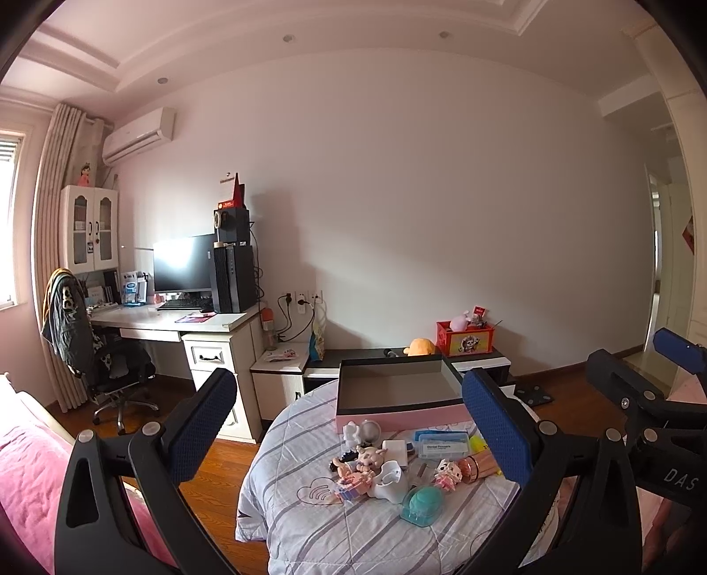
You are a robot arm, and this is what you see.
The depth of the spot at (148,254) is 1.71 m.
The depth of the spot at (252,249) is 1.66 m.
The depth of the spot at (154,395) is 1.65 m.
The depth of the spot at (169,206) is 1.65 m.
